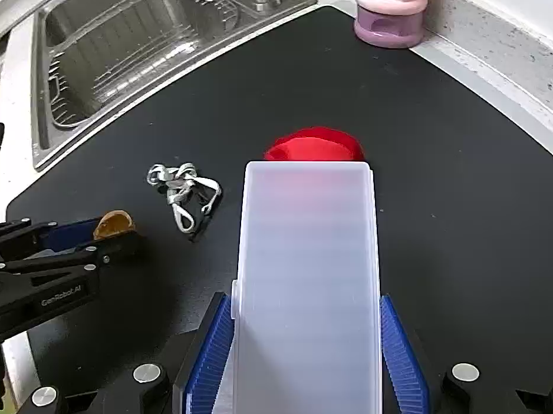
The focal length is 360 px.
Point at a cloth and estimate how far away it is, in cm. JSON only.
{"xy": [315, 145], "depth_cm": 22.4}
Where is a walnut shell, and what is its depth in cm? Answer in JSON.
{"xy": [115, 223], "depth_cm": 25.3}
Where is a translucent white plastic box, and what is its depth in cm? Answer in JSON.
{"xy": [308, 310], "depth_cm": 11.6}
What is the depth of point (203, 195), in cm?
27.3
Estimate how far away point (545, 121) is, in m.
0.271
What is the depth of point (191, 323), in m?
0.225
